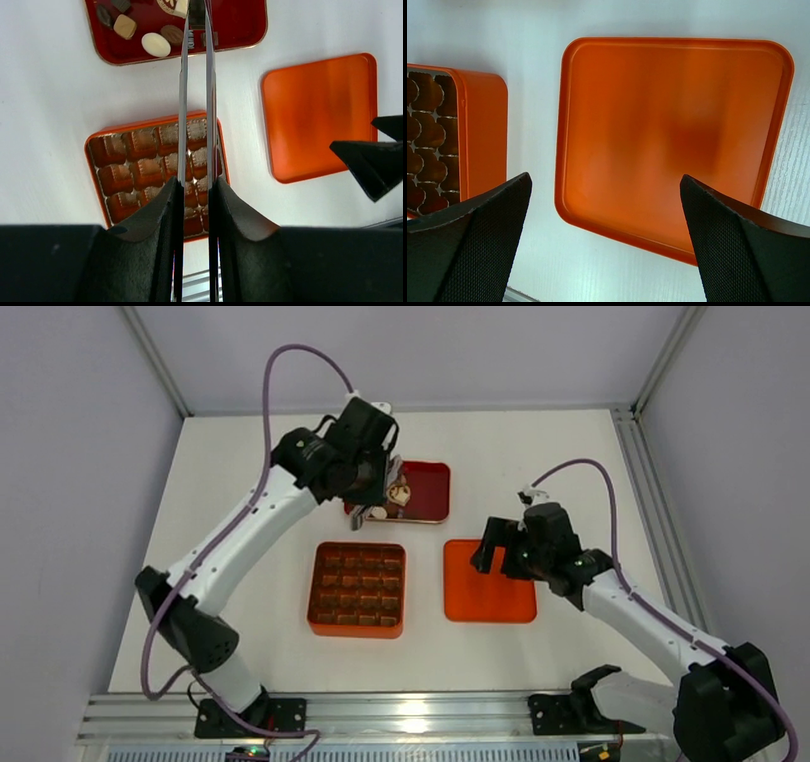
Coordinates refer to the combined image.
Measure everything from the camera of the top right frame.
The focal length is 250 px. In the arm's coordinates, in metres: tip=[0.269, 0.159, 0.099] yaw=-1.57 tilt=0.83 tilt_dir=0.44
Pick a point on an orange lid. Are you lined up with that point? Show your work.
Orange lid: pixel (671, 126)
Going straight down, the gripper lands at: (645, 158)
Error right in the image ~ 0.022 m
Error up in the image ~ 0.030 m
Image right, in the arm's axes = (cos(yaw), sin(yaw)) = (cos(-1.57), sin(-1.57)) = (0.001, -1.000)
Image up, in the arm's axes = (-sin(yaw), cos(yaw)) = (1.000, 0.001)
Move = error right * image right + error up * image up = 0.022 * (0.001, -1.000) + 0.030 * (1.000, 0.001) = (0.030, -0.022) m
New position = tip + move = (0.269, 0.159) + (0.030, -0.022) = (0.299, 0.137) m
Length of the move = sqrt(0.030**2 + (-0.022)**2) = 0.037 m
Lined up (within 0.02 m)? 0.037 >= 0.02, so no
